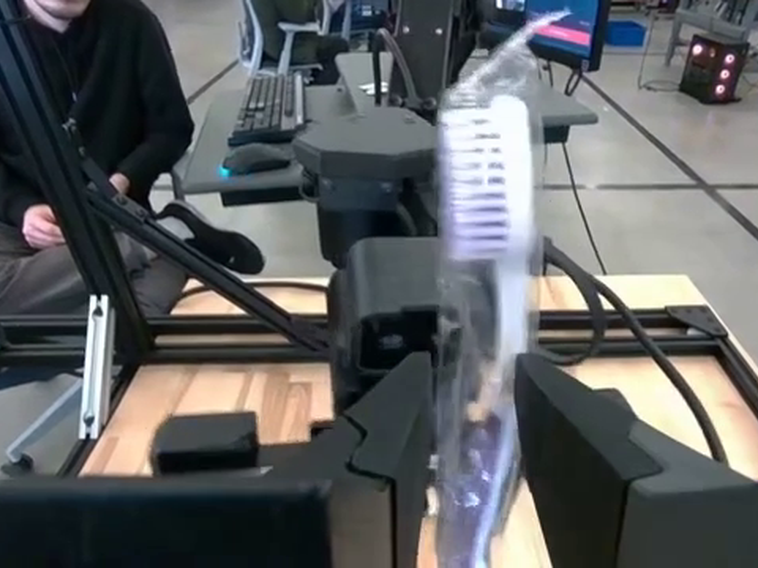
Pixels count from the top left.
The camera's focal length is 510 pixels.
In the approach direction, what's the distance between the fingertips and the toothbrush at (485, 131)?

About 13mm, forward only.

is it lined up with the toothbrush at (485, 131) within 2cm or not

no

